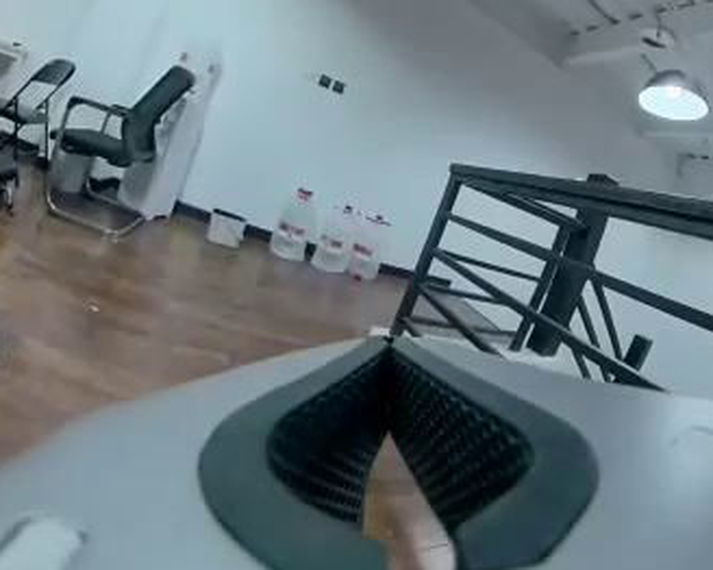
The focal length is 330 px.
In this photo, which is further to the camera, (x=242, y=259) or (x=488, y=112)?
(x=488, y=112)

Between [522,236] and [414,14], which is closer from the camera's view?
[414,14]

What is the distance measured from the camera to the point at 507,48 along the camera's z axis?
228.4 centimetres

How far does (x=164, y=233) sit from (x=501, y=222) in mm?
2788

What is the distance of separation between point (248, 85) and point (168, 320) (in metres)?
1.750

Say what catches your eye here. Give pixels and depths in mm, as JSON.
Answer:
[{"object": "chair", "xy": [129, 146], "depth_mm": 1349}]

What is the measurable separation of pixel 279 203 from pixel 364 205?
2.223ft

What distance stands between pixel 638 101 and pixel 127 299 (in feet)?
16.993

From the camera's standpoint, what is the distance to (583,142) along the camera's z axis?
9.410 feet

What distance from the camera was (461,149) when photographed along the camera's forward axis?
258.7cm

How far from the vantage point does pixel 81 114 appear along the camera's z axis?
164.1 centimetres

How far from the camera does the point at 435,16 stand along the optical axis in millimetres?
2049

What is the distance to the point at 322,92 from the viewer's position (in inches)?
84.75

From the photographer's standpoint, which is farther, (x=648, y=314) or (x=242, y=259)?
(x=648, y=314)

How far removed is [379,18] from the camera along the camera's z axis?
1982 millimetres

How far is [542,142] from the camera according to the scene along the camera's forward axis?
2.747 meters

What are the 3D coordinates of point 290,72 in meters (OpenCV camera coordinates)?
(-0.521, -1.516, 2.039)

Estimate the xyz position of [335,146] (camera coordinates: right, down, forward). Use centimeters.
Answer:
(-17.2, -104.6, 235.4)
